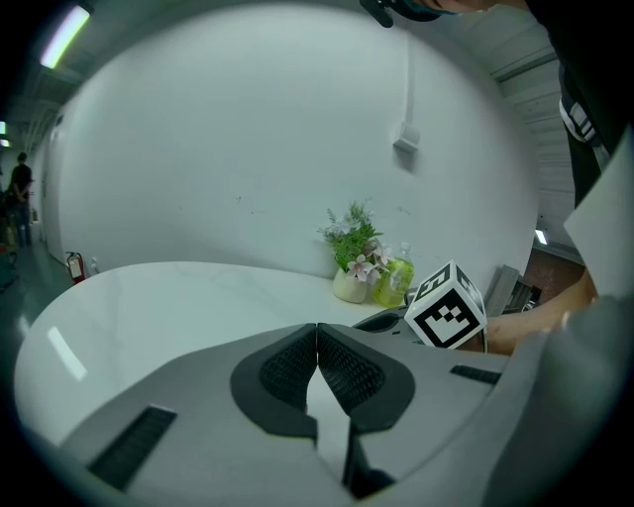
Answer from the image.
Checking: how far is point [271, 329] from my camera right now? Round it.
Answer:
Roughly 27 centimetres from the viewpoint.
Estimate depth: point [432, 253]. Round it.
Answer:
Around 58 centimetres.
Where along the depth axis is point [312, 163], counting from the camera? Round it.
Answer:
Roughly 46 centimetres.
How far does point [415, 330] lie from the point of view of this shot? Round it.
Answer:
13 centimetres.
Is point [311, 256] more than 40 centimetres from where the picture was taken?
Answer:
Yep
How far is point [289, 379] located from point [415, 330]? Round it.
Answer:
Best guess: 14 centimetres.
